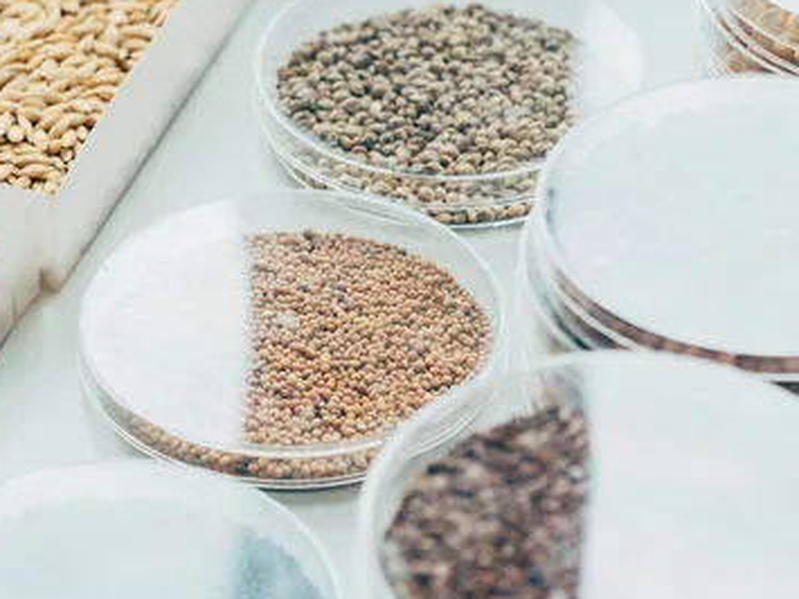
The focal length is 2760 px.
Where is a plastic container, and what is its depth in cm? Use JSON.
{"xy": [253, 325], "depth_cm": 59.9}
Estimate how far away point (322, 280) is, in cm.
61.1
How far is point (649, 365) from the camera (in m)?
0.493
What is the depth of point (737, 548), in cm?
46.5
